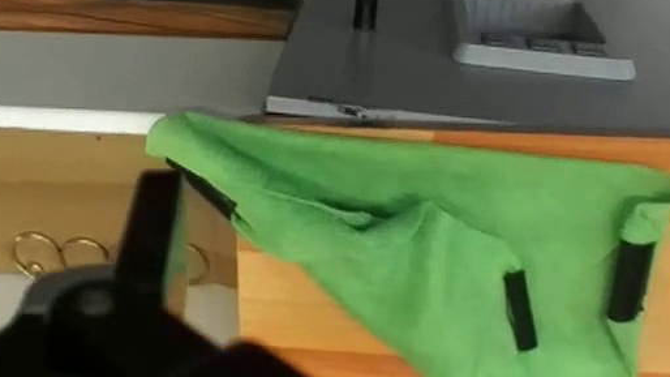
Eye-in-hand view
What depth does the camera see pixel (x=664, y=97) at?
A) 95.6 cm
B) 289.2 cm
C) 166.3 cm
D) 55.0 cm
D

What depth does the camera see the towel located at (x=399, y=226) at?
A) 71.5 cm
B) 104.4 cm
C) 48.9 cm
C

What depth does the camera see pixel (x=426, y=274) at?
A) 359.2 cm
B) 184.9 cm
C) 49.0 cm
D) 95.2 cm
C

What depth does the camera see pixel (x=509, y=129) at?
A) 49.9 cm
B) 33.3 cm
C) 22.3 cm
A

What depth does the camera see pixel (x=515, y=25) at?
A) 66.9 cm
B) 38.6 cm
A

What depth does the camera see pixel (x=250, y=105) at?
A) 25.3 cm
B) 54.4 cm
B

